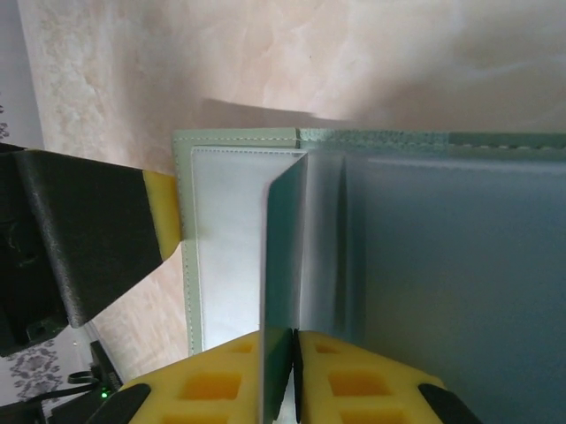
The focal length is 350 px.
With the spot at x=123, y=56 as zero, what's the depth of the spot at x=109, y=391? Roughly is fine.
19cm.

Which has more distance from the camera: the spot at x=542, y=177 or the spot at x=253, y=25?
The spot at x=253, y=25.

What's the range from the camera to the spot at x=111, y=110? Roughly is fine.
24cm.

Length of the straight line joining the spot at x=109, y=391 and the spot at x=253, y=25? Roughly is fine.
43cm.

The spot at x=523, y=152 is how far from the camera? Roughly is fine.
6cm.

How much distance lies between the spot at x=542, y=177 and the spot at x=111, y=110, point to point? Roughly is fine.
25cm.

The spot at x=123, y=56 and the spot at x=523, y=152: distance? Roughly is fine.
21cm.

